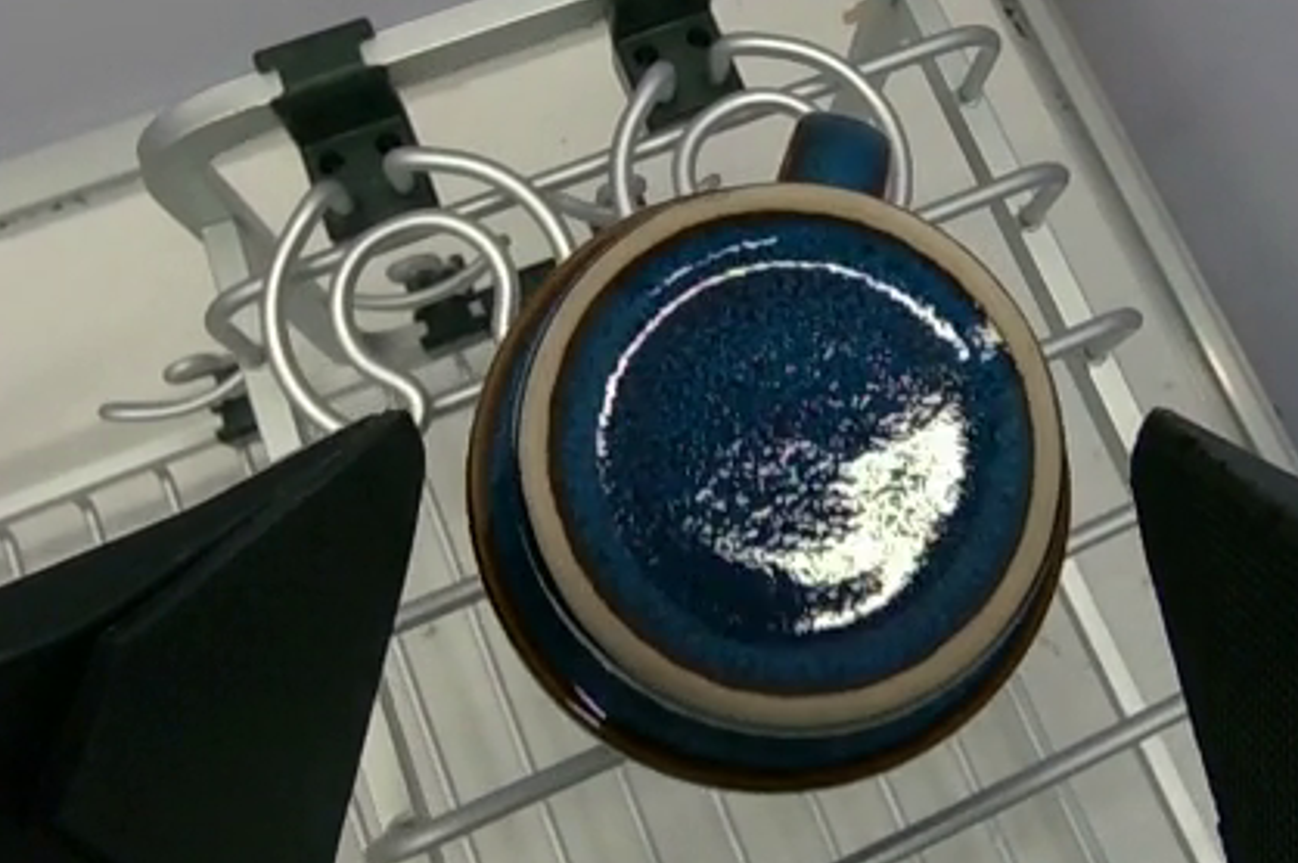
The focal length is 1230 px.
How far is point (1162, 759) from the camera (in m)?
0.415
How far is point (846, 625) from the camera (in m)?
0.114
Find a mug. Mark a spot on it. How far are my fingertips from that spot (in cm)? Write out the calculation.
Where the fingertips would meet: at (767, 417), depth ≈ 14.9 cm
Mug: at (765, 476), depth ≈ 11.7 cm
Ahead = object depth − fingertip depth = 11.7 − 14.9 = -3.2 cm
Right of the fingertips ≈ 0.0 cm
Down from the fingertips ≈ 0.2 cm
Straight-line distance = √(ahead² + right² + down²) = √((-3.2)² + 0.0² + 0.2²) = 3.2 cm
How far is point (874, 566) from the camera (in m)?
0.116
